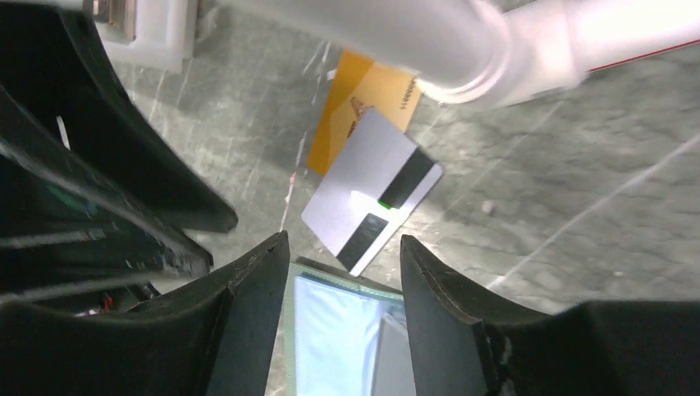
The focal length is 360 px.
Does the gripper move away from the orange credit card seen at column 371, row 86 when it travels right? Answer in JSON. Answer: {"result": false}
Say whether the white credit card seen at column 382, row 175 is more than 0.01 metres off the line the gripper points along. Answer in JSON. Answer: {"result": true}
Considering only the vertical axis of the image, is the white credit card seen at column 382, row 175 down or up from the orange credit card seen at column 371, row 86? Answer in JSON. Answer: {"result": "down"}
